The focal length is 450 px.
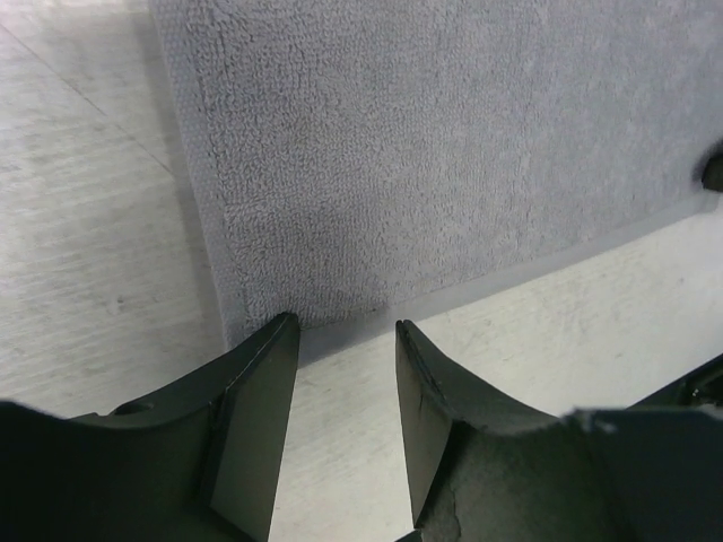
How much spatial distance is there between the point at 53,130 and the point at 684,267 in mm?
306

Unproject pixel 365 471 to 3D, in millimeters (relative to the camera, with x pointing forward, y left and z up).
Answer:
(204, -3, -90)

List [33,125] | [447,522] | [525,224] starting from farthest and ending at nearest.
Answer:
[525,224] → [33,125] → [447,522]

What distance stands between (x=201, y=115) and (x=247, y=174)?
0.019m

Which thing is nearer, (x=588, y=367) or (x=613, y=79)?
(x=613, y=79)

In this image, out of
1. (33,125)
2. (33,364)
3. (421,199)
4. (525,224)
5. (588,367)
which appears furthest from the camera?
(588,367)

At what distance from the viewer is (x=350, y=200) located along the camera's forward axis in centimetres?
14.3

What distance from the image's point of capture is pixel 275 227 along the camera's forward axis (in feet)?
0.446

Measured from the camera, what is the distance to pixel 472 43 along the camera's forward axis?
0.139 m

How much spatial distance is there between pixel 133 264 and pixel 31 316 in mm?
29

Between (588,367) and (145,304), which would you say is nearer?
(145,304)

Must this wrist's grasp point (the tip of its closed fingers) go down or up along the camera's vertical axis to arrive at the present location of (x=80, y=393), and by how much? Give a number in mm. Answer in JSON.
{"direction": "down", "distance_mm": 18}

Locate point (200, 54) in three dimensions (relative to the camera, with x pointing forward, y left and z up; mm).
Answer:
(109, 39, 55)

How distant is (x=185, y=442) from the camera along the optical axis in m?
0.061

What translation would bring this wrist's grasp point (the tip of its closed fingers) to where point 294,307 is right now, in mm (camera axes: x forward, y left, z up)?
(1, 17, 6)

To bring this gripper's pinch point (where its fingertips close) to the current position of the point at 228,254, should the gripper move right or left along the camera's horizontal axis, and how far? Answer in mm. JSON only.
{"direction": "left", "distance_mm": 34}

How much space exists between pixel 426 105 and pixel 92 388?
0.442 feet

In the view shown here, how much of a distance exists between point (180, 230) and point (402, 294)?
0.083m

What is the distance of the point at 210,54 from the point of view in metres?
0.110

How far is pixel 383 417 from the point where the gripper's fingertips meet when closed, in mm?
65

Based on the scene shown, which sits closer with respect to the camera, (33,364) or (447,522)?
(447,522)

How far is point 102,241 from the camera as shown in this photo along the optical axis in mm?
117

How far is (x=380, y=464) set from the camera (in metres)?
0.207

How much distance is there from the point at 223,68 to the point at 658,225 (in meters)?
0.224

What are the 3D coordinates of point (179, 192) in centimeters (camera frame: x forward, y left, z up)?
(12.1, 4.9, 2.3)

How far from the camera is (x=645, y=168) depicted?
204mm

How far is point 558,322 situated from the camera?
8.82 inches
